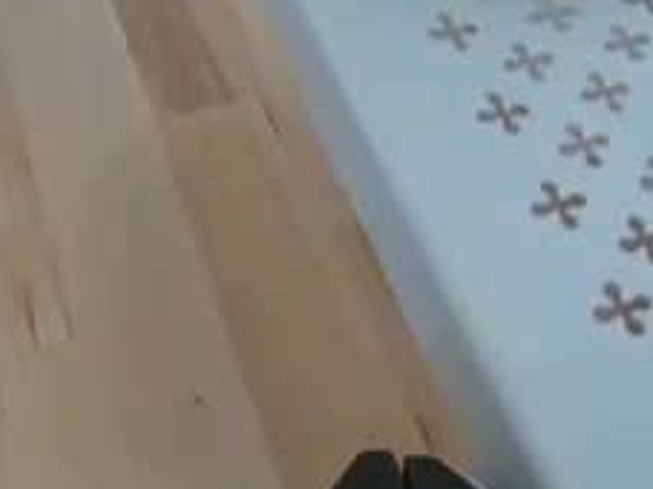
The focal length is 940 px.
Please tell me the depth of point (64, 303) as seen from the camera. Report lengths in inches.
Looks like 10.8 inches.

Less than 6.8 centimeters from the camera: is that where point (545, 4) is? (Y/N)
N

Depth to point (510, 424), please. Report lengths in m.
0.097 meters or so.

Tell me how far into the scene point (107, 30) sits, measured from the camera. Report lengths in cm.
The depth is 34.3 centimeters.

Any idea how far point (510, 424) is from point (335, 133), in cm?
4.7 centimeters

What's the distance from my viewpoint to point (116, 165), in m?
About 0.303 meters.

